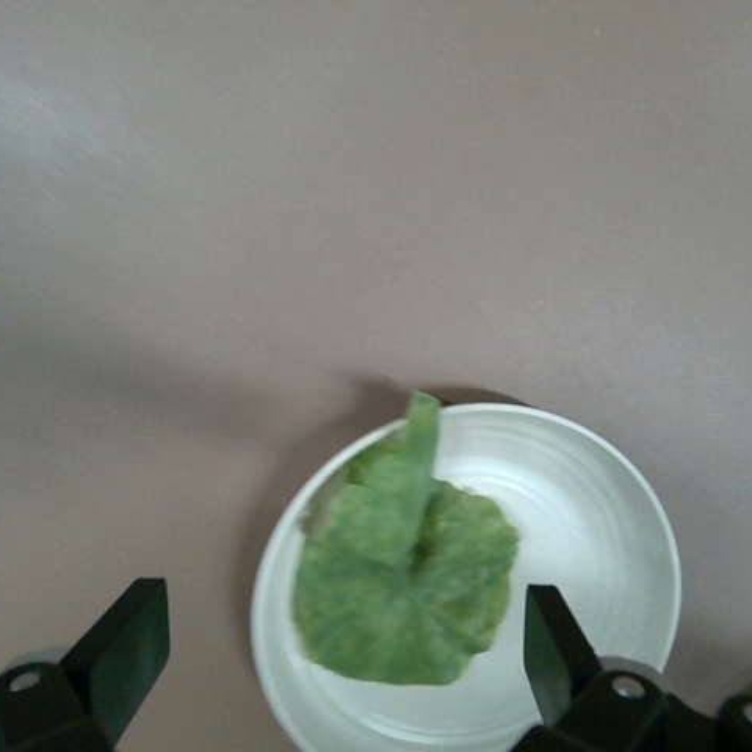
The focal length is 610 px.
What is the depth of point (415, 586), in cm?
28.1
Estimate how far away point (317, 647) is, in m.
0.284
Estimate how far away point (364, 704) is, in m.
0.293
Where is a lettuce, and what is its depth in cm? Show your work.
Position in the image: (409, 555)
Endpoints: (305, 522), (514, 557)
Apparent size = sqrt((514 - 305)**2 + (557 - 522)**2) = 212 px
Real size ~ 9.9 cm
Distance from the camera = focal length * real size / apparent size = 610 * 9.9 / 212 = 28.5 cm
